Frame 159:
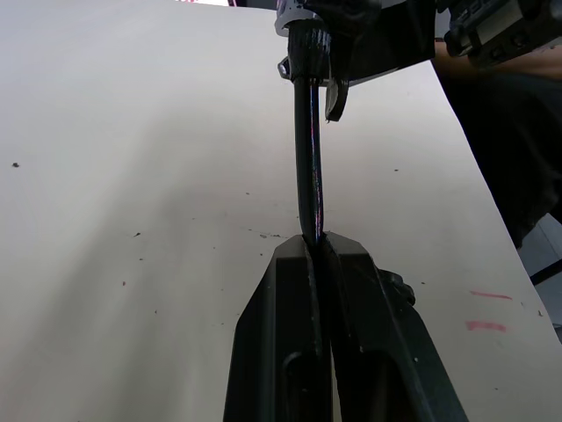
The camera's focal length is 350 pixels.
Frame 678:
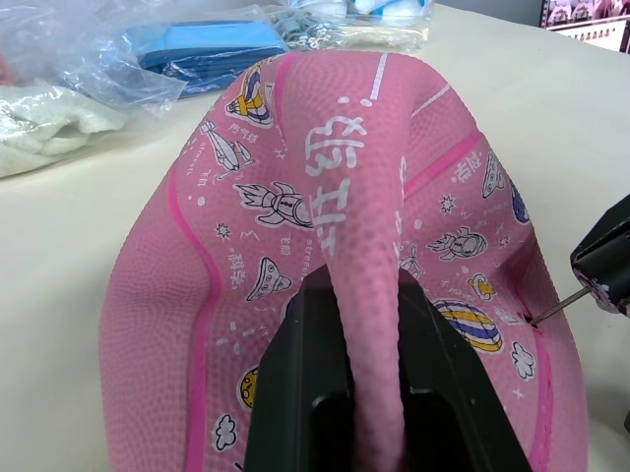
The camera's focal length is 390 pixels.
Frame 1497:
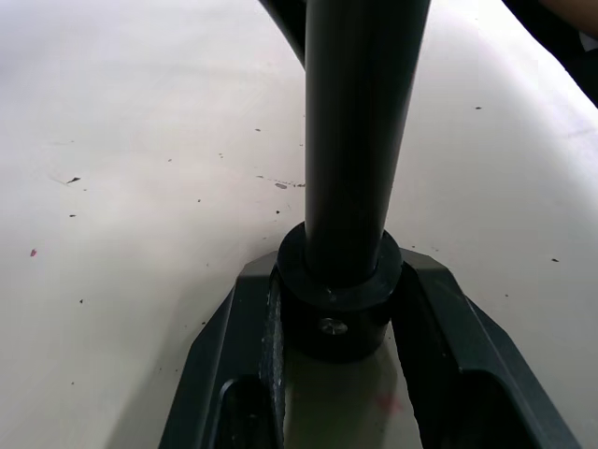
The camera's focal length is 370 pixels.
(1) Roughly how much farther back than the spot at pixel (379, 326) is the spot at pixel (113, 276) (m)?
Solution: About 0.028 meters
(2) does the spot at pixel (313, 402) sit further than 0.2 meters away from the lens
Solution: No
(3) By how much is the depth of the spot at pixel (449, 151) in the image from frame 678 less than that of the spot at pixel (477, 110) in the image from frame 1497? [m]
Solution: 0.064 meters
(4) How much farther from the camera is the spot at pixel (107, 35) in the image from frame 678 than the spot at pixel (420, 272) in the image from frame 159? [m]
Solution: 0.194 meters
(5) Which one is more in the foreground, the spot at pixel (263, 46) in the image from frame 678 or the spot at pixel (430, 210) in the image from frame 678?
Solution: The spot at pixel (430, 210) in the image from frame 678
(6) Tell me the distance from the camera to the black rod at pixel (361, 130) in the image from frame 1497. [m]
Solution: About 0.056 meters
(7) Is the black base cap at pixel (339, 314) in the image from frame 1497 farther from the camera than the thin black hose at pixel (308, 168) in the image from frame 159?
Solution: No
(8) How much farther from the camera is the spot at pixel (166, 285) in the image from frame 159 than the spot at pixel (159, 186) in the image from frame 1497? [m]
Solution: 0.038 meters
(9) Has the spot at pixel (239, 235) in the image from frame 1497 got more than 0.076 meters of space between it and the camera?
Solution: Yes
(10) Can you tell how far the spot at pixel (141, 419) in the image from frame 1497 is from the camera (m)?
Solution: About 0.083 meters
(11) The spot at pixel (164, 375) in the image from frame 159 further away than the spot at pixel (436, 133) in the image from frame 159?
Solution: No
